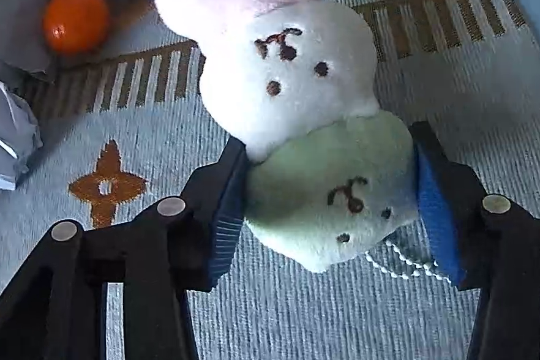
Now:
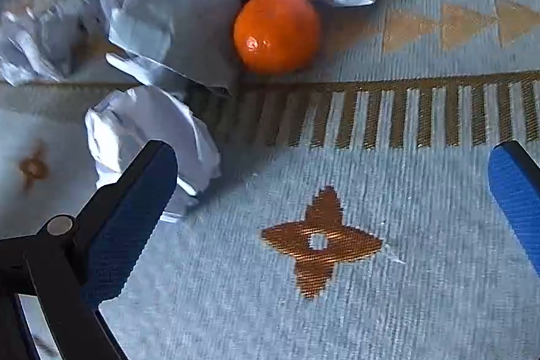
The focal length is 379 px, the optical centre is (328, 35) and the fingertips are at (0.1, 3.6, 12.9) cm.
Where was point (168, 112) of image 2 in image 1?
out of view
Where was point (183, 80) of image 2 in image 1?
[15, 71]
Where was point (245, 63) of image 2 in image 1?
[56, 50]
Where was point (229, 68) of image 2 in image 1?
[47, 56]
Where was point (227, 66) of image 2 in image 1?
[45, 55]
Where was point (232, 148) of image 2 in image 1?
[52, 122]
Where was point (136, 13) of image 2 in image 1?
out of view
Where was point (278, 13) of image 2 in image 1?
[72, 3]
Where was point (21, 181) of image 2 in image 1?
out of view
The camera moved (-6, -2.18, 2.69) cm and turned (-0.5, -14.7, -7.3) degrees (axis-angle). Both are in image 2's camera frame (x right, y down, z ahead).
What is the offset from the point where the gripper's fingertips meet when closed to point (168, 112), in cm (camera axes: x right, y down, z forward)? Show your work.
In image 1: out of view, so can't triangulate
Estimated depth ~ 12.7 cm
Right of the camera ~ -5.8 cm
Down from the camera ~ 2.8 cm
From the fingertips = (right, down, depth) - fingertips = (-5.8, 2.8, 12.7) - (0.1, 3.6, 12.9) = (-5.9, -0.8, -0.2) cm
Between the fingers? no
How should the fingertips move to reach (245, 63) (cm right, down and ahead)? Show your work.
In image 1: (56, 50)
Lens distortion: too large to triangulate
Estimated depth ~ 15.9 cm
Right of the camera = (x - centre x) * depth / focal length = (245 - 328) * 15.9 / 379 = -3.5 cm
Down from the camera = (y - centre y) * depth / focal length = (63 - 35) * 15.9 / 379 = 1.2 cm
From the fingertips = (right, down, depth) - fingertips = (-3.5, 1.2, 15.9) - (0.1, 3.6, 12.9) = (-3.6, -2.4, 3.0) cm
Between the fingers? no
